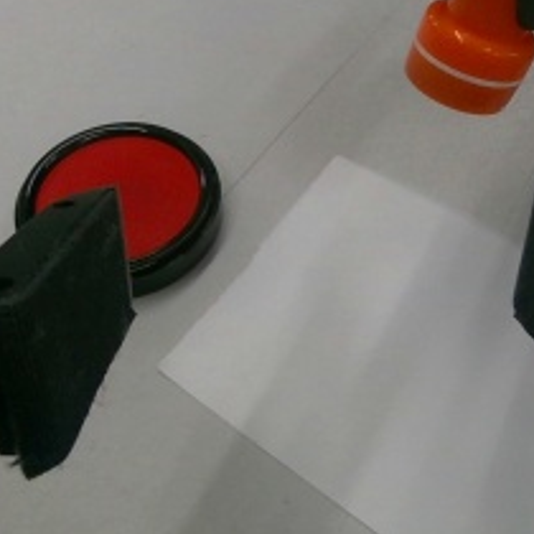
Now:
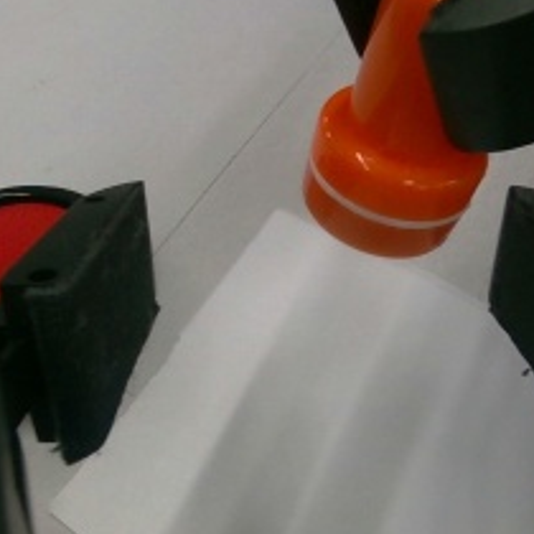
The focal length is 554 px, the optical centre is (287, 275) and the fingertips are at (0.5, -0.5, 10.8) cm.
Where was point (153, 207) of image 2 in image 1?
[228, 150]
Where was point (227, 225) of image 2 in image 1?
[295, 164]
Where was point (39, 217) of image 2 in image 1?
[142, 150]
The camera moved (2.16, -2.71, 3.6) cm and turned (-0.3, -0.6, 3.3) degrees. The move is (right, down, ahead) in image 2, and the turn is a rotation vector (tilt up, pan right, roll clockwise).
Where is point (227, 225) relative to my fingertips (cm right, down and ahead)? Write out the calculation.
Same point in image 1: (295, 164)
Lens distortion: small
Without the rotation = (295, 164) rotated by (0.3, 0.6, -3.3) degrees = (294, 161)
Shift in x = 294 − 227 = 67 px
Pixels from centre = 294 − 287 = 7 px
Depth = (focal length × move right − pixels from centre × move ahead) / shift = (554 × 2.16 − 7 × 3.6) / 67 = (1196.64 − 25.2) / 67 = 1171.44 / 67 = 17.5 cm
Right of the camera = (x − centre x) × depth / focal length = (227 − 287) × 17.5 / 554 = -1.9 cm
Down from the camera = (y − centre y) × depth / focal length = (225 − 275) × 17.5 / 554 = -1.6 cm
From the fingertips = (right, down, depth) − fingertips = (-1.9, -1.6, 17.5) − (0.5, -0.5, 10.8) = (-2.4, -1.1, 6.7) cm
Is that point where the fingertips would close? no
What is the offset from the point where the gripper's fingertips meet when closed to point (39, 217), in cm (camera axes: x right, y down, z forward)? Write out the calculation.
Same point in image 1: (142, 150)
Lens distortion: small
Without the rotation = (142, 150) rotated by (0.3, 0.6, -3.3) degrees = (141, 156)
Shift in x = 141 − 39 = 102 px
Pixels from centre = 141 − 287 = -146 px
Depth = (focal length × move right − pixels from centre × move ahead) / shift = (554 × 2.16 − (-146) × 3.6) / 102 = (1196.64 − (-525.6)) / 102 = 1722.24 / 102 = 16.9 cm
Right of the camera = (x − centre x) × depth / focal length = (39 − 287) × 16.9 / 554 = -7.6 cm
Down from the camera = (y − centre y) × depth / focal length = (217 − 275) × 16.9 / 554 = -1.8 cm
From the fingertips = (right, down, depth) − fingertips = (-7.6, -1.8, 16.9) − (0.5, -0.5, 10.8) = (-8.1, -1.3, 6.1) cm
Is that point where the fingertips would close? no
